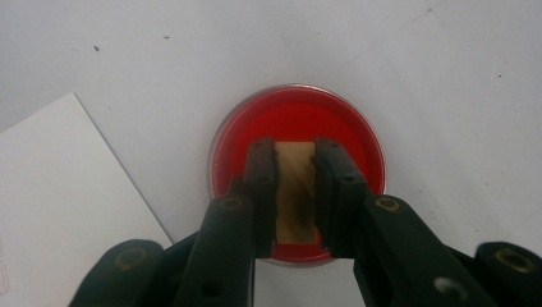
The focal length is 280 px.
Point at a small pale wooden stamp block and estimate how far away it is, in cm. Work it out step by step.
Location: (297, 195)
Edge pixels: (296, 142), (297, 244)
Apparent size = √((297 - 296)² + (244 - 142)²) = 102 px
True size ≈ 3.4 cm
Depth = focal length × true size / apparent size = 280 × 3.4 / 102 = 9.3 cm
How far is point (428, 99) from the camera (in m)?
0.147
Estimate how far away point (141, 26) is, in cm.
13.5
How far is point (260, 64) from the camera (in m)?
0.139
